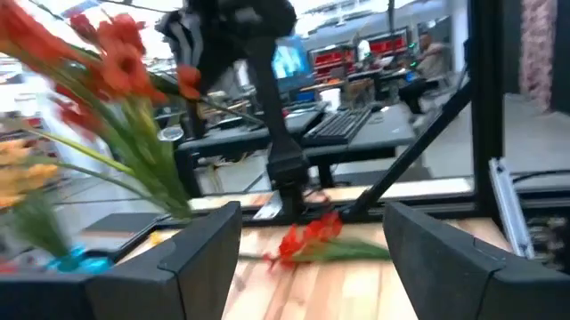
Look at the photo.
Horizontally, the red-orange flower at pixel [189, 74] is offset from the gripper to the left.
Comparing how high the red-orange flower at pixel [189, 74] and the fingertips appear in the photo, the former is higher.
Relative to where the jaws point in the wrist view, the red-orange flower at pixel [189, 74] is 4.1 cm up.
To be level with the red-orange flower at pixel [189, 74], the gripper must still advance 19.3 cm.
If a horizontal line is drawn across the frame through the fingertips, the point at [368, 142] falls above it.
